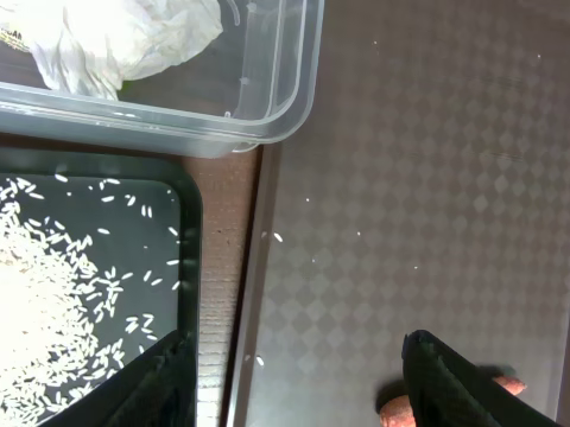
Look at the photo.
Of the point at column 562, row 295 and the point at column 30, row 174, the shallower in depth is the point at column 30, row 174.
